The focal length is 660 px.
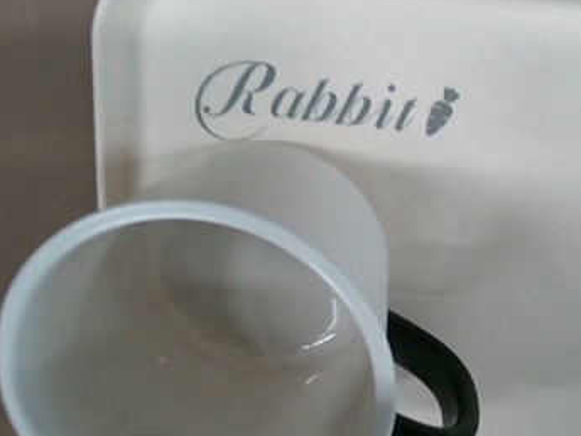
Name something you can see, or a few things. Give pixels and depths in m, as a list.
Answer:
- cup (213,357): 0.243 m

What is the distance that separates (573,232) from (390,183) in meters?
0.066

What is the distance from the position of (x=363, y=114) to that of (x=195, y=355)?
104mm

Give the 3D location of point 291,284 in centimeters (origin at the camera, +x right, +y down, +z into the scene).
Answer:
(0.1, 2.4, 23.8)

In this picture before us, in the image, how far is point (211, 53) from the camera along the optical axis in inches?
8.62

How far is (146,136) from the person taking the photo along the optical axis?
0.232 metres

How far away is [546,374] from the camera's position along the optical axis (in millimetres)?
234

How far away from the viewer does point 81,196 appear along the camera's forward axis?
0.248 meters

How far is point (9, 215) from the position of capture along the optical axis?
0.839 feet

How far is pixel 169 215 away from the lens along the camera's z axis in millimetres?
143

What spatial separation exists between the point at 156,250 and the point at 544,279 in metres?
0.137

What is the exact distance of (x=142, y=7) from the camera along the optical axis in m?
0.217

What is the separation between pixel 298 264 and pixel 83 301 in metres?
0.076

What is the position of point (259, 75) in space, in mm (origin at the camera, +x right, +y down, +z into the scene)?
(-9, -46, 218)

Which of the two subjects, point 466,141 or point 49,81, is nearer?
point 466,141

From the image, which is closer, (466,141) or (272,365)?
(466,141)

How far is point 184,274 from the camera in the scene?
0.242 m
